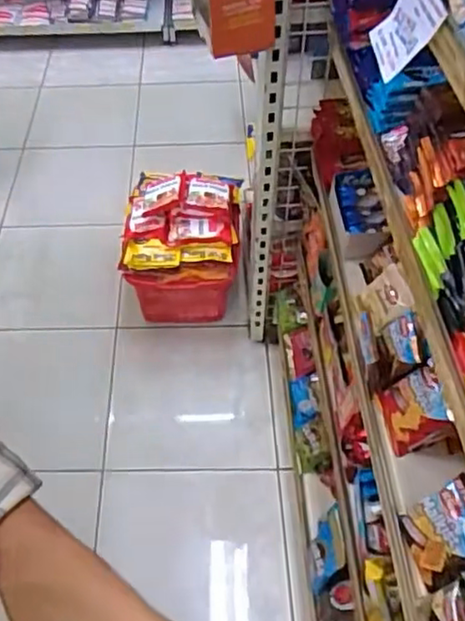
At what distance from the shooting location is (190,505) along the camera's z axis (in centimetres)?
148.3

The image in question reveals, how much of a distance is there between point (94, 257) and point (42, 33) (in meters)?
1.184

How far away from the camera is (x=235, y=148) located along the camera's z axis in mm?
2114

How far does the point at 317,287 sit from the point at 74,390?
2.586 ft

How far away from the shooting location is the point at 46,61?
2414 millimetres

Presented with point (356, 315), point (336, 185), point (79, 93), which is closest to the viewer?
point (356, 315)

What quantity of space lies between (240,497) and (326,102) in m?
0.865

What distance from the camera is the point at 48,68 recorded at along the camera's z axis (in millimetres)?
2429

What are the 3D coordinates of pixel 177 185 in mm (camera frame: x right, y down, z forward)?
(-133, -301, 1514)

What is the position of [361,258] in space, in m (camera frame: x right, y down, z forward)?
(0.201, -0.084, 1.020)

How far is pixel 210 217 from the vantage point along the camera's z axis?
149.5 centimetres

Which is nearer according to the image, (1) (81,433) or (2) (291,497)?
(2) (291,497)

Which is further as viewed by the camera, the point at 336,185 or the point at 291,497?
the point at 291,497

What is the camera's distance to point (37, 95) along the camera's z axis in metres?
2.426

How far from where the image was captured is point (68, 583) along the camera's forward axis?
0.350 m

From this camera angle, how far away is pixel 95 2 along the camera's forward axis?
8.079 ft

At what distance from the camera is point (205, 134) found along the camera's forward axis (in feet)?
7.063

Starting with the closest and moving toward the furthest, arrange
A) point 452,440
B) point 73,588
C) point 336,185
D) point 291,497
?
point 73,588, point 452,440, point 336,185, point 291,497

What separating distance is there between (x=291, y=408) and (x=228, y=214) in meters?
0.463

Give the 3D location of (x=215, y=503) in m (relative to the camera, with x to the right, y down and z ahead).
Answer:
(-0.040, 0.426, 1.474)

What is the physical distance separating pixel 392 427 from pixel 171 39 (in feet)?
6.818

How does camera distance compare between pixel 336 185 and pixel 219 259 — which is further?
pixel 219 259

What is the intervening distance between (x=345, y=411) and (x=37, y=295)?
1.036 meters
